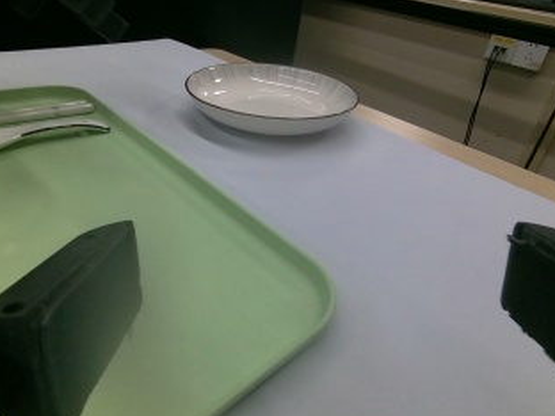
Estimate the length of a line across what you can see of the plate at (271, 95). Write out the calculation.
Real span ≈ 17.1 cm
Edges: (188, 94), (357, 105)
Apparent span = √((357 - 188)² + (105 - 94)²) = 169 px
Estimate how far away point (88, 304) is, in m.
0.064
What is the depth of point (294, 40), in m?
1.276
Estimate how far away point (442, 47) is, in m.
1.377
